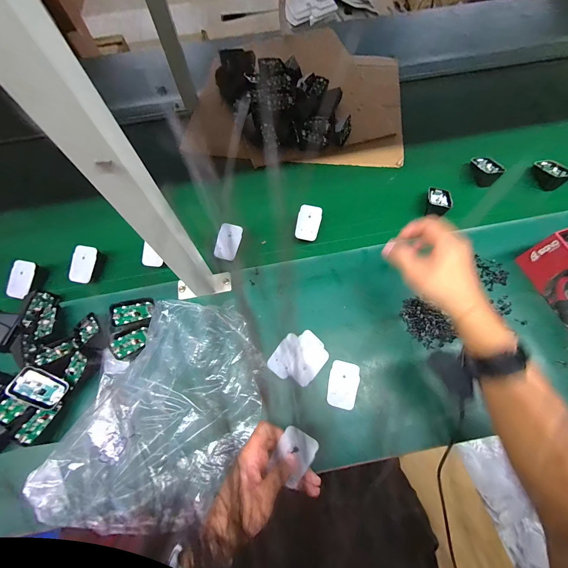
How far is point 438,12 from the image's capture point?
0.921 metres

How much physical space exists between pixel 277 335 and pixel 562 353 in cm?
47.5

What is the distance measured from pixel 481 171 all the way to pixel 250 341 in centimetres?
60.8

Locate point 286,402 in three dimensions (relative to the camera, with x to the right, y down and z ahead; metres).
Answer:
(0.004, 0.187, 0.424)

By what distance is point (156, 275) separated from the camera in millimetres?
513

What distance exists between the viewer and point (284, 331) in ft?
1.531

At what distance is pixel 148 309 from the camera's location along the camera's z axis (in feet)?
1.542

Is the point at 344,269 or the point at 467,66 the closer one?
the point at 344,269

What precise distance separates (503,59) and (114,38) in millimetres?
2333

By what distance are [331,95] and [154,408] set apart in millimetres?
762

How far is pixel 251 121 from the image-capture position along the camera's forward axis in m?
0.621

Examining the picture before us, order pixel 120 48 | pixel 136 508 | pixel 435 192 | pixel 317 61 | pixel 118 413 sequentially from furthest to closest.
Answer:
1. pixel 120 48
2. pixel 317 61
3. pixel 435 192
4. pixel 118 413
5. pixel 136 508

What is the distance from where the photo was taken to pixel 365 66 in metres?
0.747

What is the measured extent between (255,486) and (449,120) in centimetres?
116.5

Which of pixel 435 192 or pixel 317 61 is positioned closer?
pixel 435 192

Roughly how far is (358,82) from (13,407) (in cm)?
99.2

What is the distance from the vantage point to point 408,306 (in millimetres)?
473

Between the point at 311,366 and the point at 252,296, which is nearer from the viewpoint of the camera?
the point at 311,366

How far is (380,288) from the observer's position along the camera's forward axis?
488 millimetres

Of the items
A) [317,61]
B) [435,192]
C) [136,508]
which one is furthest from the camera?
[317,61]

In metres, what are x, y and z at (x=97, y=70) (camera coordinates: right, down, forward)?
(-0.741, -0.849, 1.070)

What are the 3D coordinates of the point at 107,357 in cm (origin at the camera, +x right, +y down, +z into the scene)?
(-28.5, 11.8, 43.4)

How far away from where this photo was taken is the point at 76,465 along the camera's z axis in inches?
15.02
